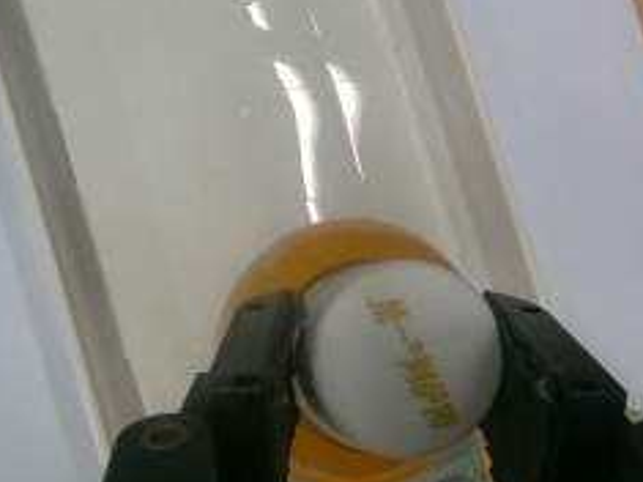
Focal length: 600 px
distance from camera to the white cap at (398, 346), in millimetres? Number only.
88
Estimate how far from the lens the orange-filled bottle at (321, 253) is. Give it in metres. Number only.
0.130
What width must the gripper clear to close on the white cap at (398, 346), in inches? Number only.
1.2
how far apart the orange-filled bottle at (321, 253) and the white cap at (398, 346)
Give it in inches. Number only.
1.9
